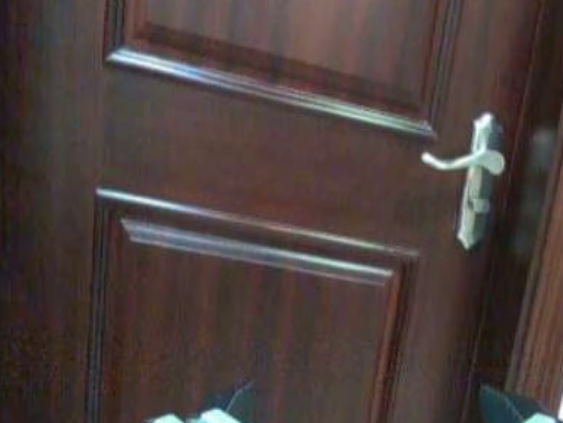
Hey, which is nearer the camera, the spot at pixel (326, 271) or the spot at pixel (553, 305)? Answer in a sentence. The spot at pixel (553, 305) sits closer.
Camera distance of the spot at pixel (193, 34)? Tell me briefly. Looks like 658 mm.
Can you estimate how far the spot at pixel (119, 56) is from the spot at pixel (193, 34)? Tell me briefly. Roughly 99 mm.
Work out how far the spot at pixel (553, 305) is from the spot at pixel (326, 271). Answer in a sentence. The distance is about 318 mm.
